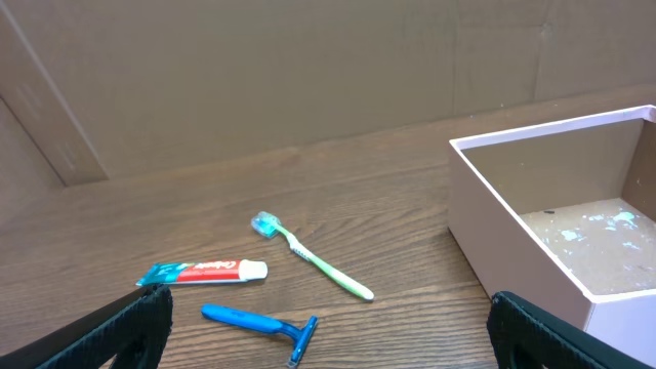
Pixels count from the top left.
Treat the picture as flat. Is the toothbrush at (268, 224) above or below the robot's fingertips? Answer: above
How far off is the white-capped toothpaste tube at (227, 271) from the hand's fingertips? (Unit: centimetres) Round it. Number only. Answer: 27
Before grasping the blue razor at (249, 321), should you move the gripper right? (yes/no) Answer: no
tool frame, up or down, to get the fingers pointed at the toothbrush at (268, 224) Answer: down
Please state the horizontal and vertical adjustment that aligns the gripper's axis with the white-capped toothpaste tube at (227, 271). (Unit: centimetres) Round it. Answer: left by 10 and down by 16
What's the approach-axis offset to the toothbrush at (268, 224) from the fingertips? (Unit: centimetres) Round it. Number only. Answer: 27
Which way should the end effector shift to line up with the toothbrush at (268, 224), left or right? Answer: left
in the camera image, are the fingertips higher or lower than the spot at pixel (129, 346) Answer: higher
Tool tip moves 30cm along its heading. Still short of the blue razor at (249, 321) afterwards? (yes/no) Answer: no
